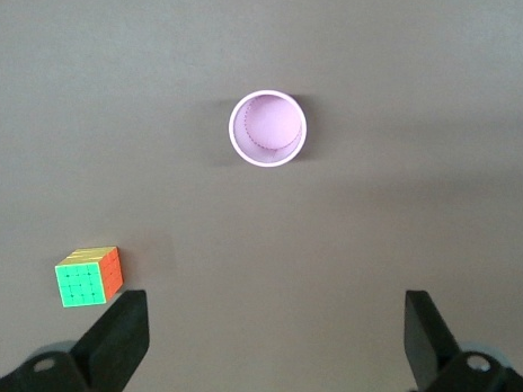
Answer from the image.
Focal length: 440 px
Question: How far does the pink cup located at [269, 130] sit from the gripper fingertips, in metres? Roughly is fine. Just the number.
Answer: 0.45

